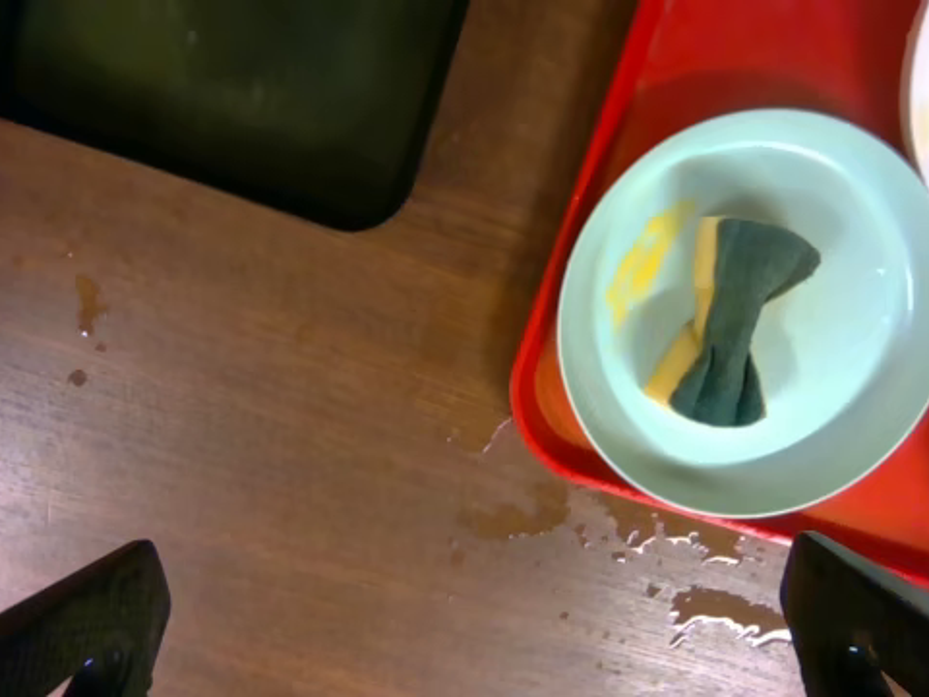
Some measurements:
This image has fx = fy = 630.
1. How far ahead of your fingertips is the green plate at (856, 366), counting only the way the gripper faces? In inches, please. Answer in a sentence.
For the fingertips to be even with the green plate at (856, 366), the arm must advance 8.1in.
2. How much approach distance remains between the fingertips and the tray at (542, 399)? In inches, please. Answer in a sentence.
Projected onto the approach axis, the distance from the fingertips to the tray at (542, 399) comes to 7.7in.
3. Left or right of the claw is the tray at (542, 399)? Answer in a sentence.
In this image, the tray at (542, 399) sits on the gripper's right.
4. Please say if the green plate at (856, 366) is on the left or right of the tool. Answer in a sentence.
Relative to my fingers, the green plate at (856, 366) is on my right.
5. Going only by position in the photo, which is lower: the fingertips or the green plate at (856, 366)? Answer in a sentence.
The fingertips are lower in the photo.
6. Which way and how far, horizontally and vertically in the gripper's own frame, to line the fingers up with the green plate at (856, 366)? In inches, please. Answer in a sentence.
Aligning the claw with the green plate at (856, 366) in the gripper frame takes 7.4in to the right and 2.9in down.
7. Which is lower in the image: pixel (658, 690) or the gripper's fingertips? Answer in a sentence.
In the image, pixel (658, 690) appears lower than the gripper's fingertips.
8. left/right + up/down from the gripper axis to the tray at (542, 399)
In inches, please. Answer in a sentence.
Aligning the claw with the tray at (542, 399) in the tool frame takes 1.2in to the right and 3.3in down.
